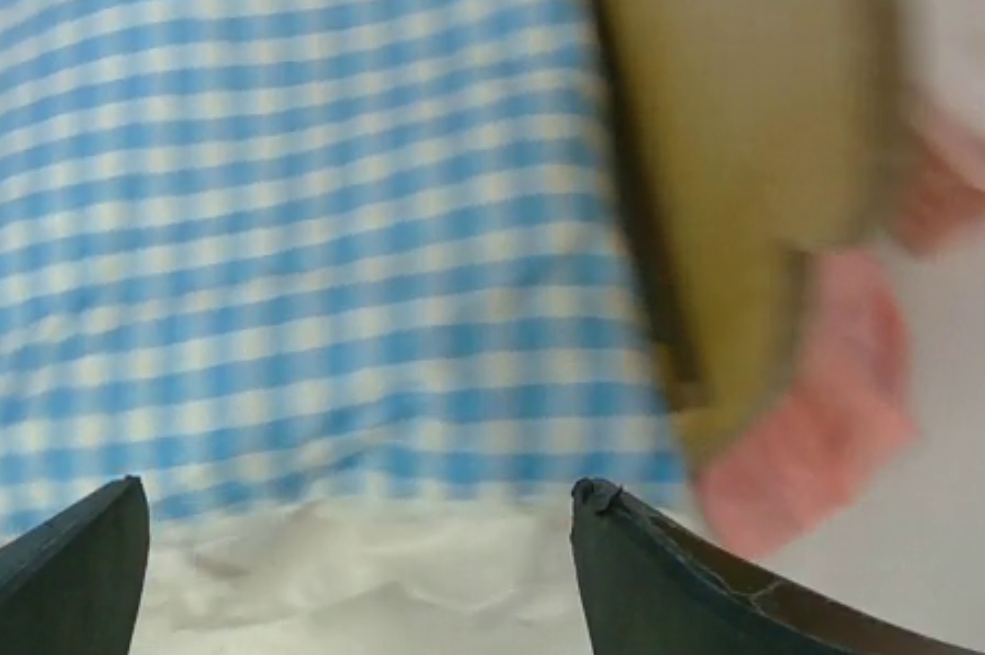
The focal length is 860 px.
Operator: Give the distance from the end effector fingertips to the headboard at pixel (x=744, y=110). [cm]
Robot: 12.9 centimetres in a straight line.
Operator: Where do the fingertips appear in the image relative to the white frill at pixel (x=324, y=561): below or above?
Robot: In the image, the fingertips are above the white frill at pixel (x=324, y=561).
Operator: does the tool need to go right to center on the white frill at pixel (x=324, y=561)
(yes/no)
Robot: no
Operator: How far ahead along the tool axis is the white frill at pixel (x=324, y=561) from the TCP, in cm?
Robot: 6.2 centimetres from the fingertips.
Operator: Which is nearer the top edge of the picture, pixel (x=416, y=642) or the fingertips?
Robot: The fingertips are nearer the top of the picture than pixel (x=416, y=642).
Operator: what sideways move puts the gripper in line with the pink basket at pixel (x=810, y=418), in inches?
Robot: About 7.1 inches to the right, I think.
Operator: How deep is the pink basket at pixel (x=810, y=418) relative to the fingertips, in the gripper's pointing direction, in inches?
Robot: It's 5.0 inches.
